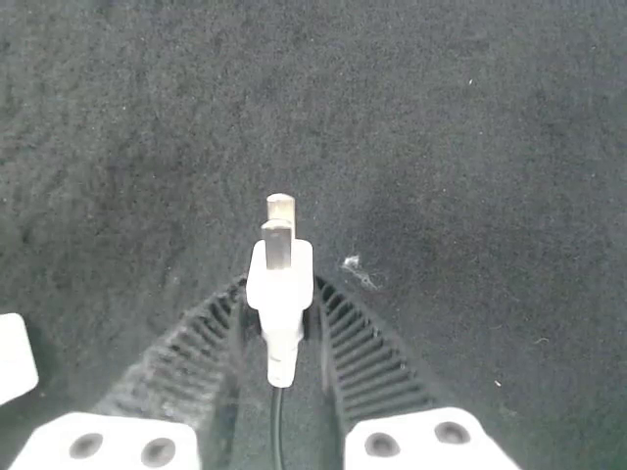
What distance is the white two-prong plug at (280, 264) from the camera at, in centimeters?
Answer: Approximately 11.2 centimeters.
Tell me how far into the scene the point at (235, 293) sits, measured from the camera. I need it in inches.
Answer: It's roughly 4.5 inches from the lens.
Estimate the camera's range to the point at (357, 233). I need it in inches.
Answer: Maybe 7.0 inches.
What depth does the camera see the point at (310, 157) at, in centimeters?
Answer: Close to 17.8 centimeters.
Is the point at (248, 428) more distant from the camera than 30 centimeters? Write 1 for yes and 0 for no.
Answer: 0
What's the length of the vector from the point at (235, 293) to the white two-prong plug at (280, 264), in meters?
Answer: Approximately 0.015 meters.
